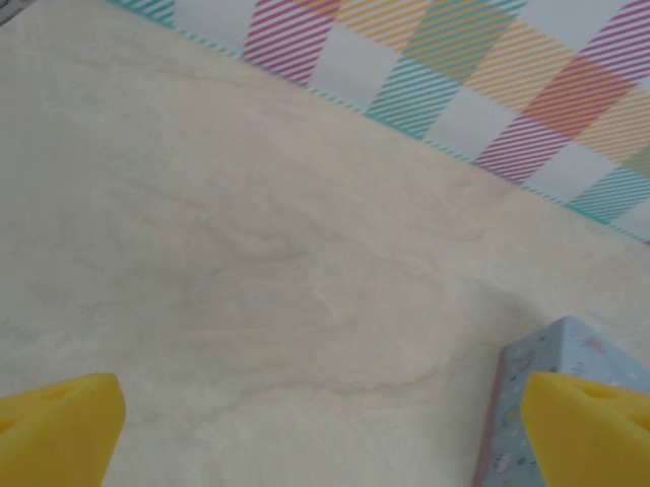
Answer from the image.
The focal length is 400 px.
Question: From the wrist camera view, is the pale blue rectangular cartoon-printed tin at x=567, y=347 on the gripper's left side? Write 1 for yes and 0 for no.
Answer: 0

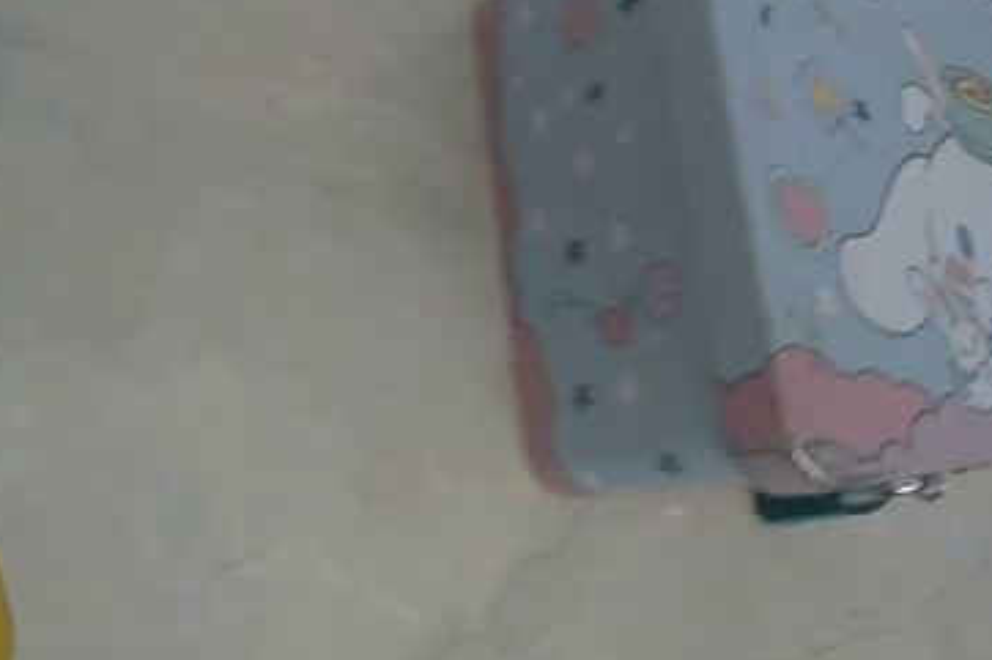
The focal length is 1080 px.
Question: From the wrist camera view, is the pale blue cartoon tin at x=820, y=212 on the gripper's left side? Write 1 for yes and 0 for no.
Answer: 0

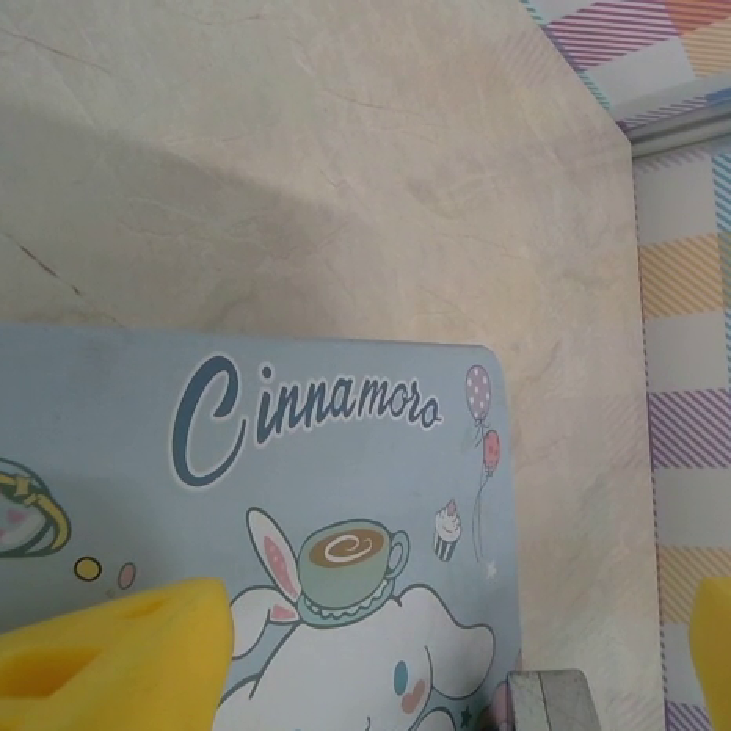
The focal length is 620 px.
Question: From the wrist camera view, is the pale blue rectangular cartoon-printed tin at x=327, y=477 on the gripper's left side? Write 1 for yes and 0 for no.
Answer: 1

